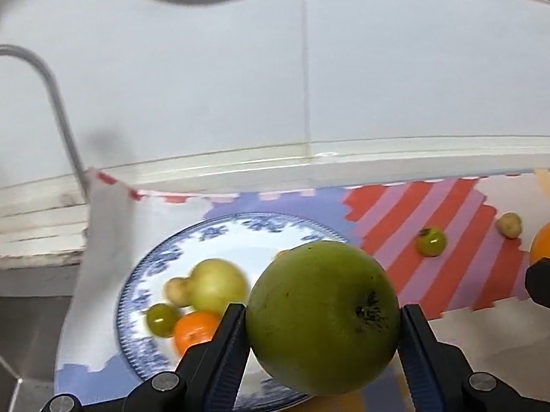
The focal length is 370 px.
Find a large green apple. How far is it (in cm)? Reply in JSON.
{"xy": [322, 320], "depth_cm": 9.5}
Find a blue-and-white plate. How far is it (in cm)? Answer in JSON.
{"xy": [249, 240], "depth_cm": 35.5}
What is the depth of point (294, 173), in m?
0.407
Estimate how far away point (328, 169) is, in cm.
41.1
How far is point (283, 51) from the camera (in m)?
0.337
